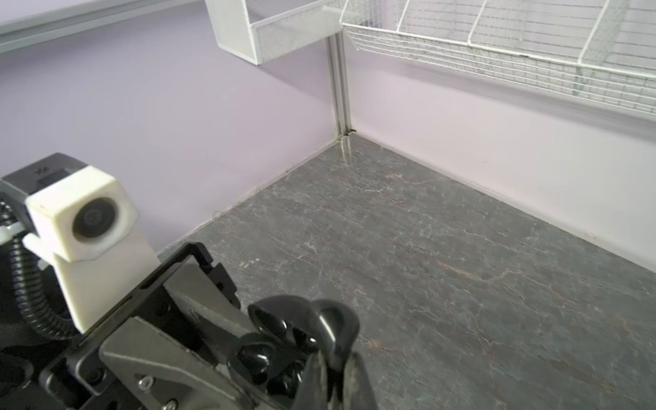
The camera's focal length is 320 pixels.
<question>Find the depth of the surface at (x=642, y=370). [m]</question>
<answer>About 0.380 meters.</answer>
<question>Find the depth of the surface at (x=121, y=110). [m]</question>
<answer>About 0.535 meters.</answer>
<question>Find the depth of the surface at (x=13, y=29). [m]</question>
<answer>About 0.408 meters.</answer>
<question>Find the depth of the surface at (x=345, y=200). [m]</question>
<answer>About 0.668 meters.</answer>
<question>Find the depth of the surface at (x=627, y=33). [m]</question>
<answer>About 0.372 meters.</answer>
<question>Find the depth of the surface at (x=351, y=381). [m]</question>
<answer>About 0.081 meters.</answer>
